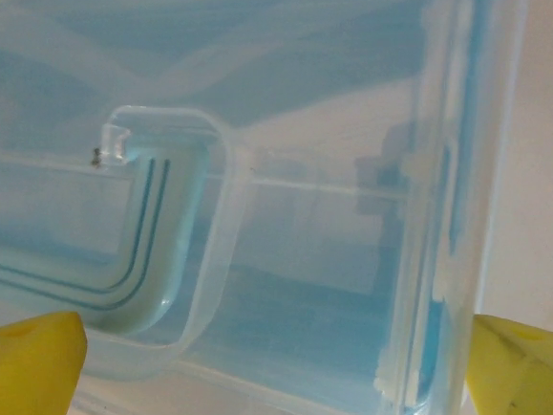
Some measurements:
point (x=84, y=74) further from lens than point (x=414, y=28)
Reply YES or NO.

YES

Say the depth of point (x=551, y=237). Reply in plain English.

Looking through the camera, point (x=551, y=237) is about 165 millimeters away.

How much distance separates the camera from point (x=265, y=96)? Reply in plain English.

Point (x=265, y=96) appears at a camera distance of 211 millimeters.

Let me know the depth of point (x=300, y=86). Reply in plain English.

From where the picture was taken, point (x=300, y=86) is about 205 millimeters away.

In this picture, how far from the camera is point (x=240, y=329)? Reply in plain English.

The z-distance from the camera to point (x=240, y=329) is 209 millimeters.

